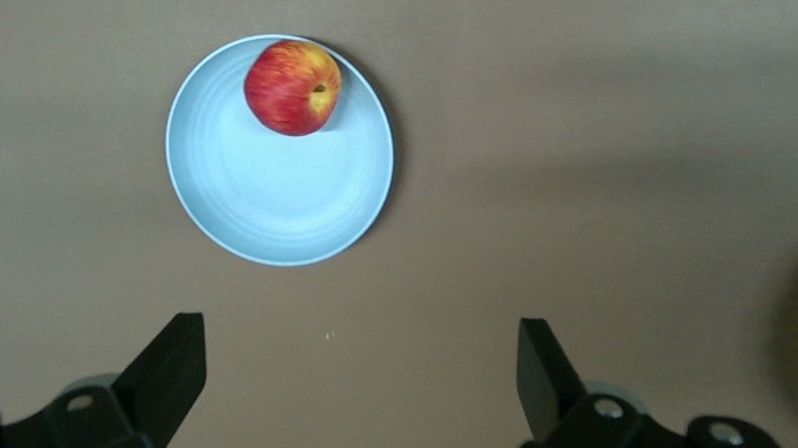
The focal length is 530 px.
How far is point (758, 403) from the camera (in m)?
0.465
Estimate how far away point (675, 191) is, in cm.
44.3
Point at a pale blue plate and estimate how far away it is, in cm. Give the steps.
Pixel: (279, 199)
Endpoints: (166, 149), (392, 149)
Size in the image = 392 - 166 = 226 px
True size ≈ 19.6 cm
Depth = focal length × true size / size in the image = 530 × 19.6 / 226 = 46.0 cm
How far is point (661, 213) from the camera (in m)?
0.447
